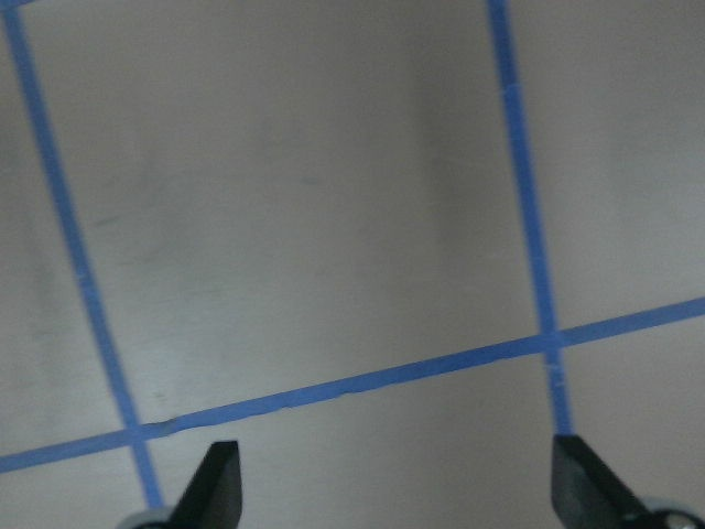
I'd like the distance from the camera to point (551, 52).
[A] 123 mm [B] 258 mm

B

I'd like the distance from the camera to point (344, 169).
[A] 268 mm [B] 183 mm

A

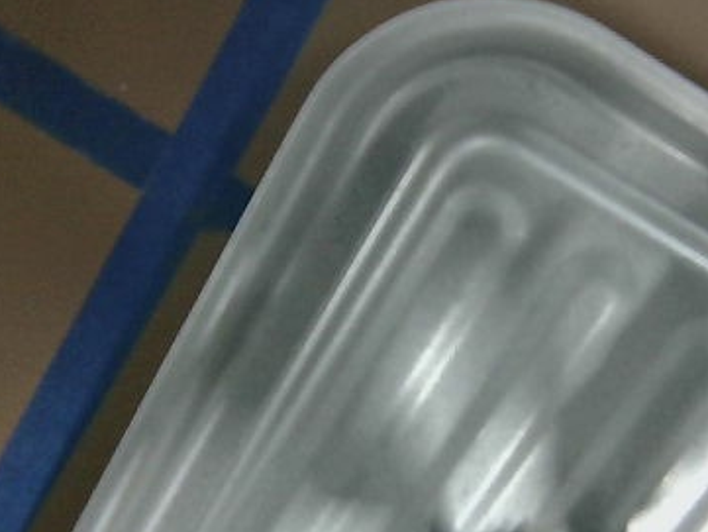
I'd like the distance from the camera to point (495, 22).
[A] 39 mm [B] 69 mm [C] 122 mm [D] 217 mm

C

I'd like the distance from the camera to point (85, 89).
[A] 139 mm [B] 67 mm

A

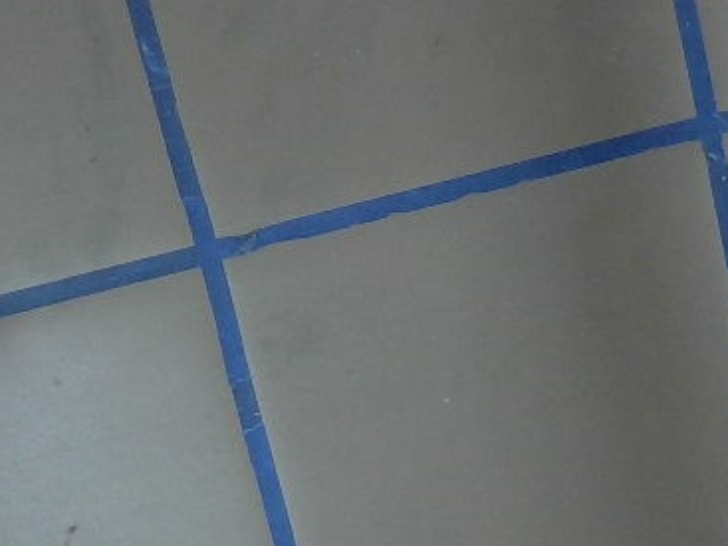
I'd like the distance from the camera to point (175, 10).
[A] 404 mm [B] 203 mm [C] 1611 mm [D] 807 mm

A

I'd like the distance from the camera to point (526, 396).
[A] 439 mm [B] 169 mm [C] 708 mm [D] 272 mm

A

